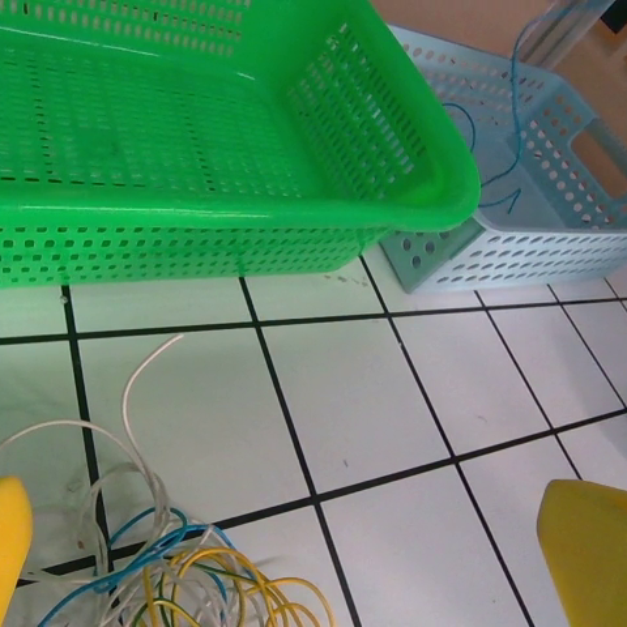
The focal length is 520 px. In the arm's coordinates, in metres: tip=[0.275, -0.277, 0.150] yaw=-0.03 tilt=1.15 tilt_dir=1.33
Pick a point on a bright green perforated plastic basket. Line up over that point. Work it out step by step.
Bright green perforated plastic basket: pixel (123, 145)
Where the gripper would land: (139, 593)
Error right in the image: about -0.046 m
Error up in the image: about 0.247 m
Image right, in the arm's axes = (cos(yaw), sin(yaw)) = (cos(-0.03), sin(-0.03)) = (1.000, -0.030)
Image up, in the arm's axes = (-sin(yaw), cos(yaw)) = (0.030, 1.000)
Move = error right * image right + error up * image up = -0.046 * (1.000, -0.030) + 0.247 * (0.030, 1.000) = (-0.039, 0.248) m
New position = tip + move = (0.275, -0.277) + (-0.039, 0.248) = (0.236, -0.029) m
Length of the move = sqrt((-0.039)^2 + 0.248^2) = 0.251 m
Lined up to begin with (within 0.02 m)? 0.251 >= 0.02, so no
